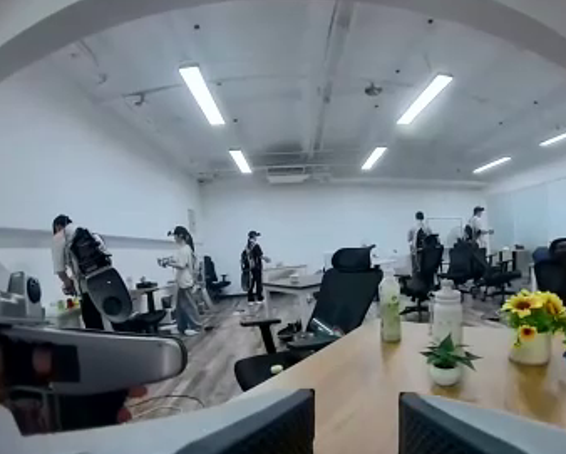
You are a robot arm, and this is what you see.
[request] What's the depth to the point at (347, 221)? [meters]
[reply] Somewhere near 5.455 m.
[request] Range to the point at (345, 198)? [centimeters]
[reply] Its depth is about 557.6 cm.
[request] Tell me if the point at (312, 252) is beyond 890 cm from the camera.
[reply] no
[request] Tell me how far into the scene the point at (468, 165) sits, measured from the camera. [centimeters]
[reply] Looks like 510.7 cm.
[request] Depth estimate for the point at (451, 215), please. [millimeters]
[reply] Around 4920 mm.
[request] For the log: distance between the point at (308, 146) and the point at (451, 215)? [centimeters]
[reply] About 352.7 cm.
